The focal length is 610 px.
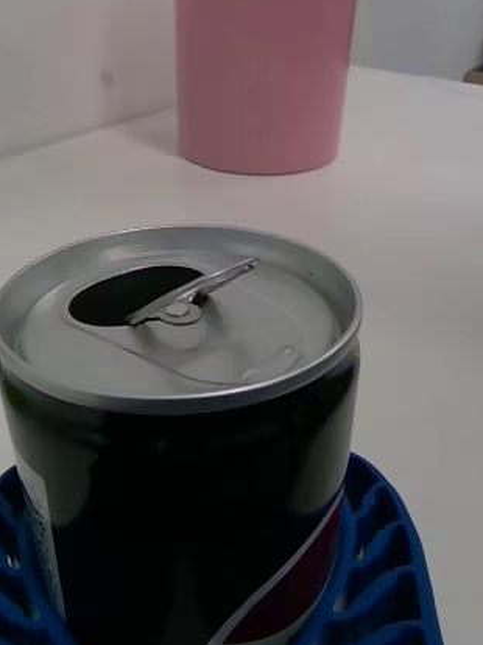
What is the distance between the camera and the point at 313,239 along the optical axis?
421 mm

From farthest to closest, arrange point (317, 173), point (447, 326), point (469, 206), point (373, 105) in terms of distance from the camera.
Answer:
point (373, 105) > point (317, 173) > point (469, 206) > point (447, 326)

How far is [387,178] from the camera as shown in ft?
1.70

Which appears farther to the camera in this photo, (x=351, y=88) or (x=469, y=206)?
(x=351, y=88)

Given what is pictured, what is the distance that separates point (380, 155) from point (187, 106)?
7.30 inches

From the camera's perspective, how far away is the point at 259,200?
1.564 feet

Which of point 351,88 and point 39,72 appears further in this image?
point 351,88

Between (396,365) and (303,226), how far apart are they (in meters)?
0.16

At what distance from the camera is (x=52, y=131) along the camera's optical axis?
0.58m

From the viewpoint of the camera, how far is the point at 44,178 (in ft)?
1.65

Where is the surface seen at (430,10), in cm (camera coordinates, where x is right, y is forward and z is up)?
(35.4, 110.9, 58.2)

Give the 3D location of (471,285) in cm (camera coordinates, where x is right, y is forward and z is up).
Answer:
(13.5, 37.1, 2.3)

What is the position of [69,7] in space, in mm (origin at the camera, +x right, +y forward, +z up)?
(-161, 537, 297)

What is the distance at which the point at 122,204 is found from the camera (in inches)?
18.22

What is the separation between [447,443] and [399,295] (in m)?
0.12

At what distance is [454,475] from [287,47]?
1.142ft

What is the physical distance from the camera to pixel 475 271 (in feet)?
1.27

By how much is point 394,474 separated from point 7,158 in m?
0.46

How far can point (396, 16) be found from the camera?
102.5 centimetres

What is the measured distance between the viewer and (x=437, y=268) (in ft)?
1.28

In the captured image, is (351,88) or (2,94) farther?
(351,88)

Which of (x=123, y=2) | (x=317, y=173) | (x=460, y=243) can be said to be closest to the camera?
(x=460, y=243)

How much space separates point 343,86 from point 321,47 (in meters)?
0.06
